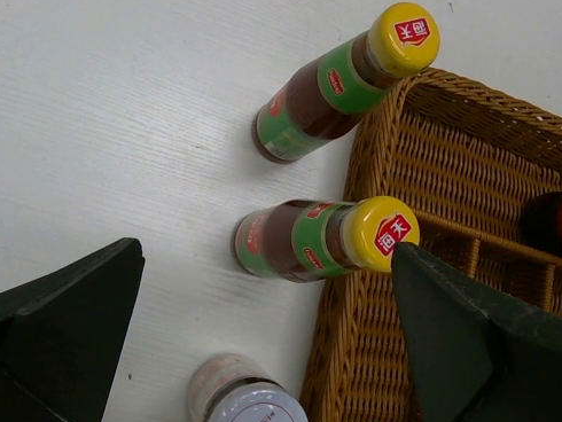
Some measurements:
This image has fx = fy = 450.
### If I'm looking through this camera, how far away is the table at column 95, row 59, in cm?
Roughly 34.0 centimetres from the viewpoint.

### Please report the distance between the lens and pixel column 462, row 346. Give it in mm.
90 millimetres, roughly.

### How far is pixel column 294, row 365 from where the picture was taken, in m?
That's 0.370 metres.

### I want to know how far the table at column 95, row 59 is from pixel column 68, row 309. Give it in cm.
roughly 29.1 centimetres

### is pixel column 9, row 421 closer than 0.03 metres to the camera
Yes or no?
No.

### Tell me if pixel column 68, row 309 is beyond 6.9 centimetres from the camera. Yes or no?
Yes.

